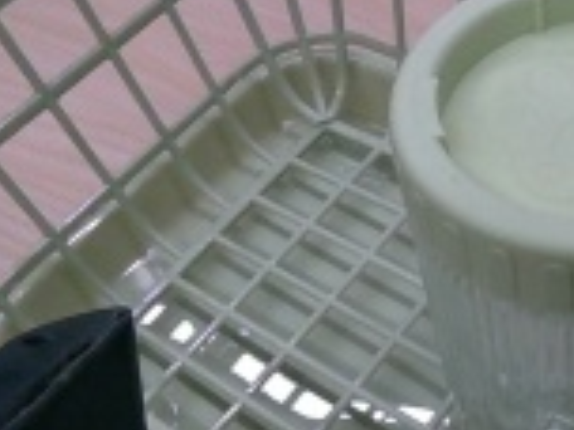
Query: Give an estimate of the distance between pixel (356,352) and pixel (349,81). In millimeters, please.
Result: 125 millimeters
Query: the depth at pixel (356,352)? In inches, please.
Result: 11.3 inches
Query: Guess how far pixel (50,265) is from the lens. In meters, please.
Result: 0.317 meters
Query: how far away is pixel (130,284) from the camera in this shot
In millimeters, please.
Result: 327 millimeters
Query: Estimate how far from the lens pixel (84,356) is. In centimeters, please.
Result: 8.4 centimeters
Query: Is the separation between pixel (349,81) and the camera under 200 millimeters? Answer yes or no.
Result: no
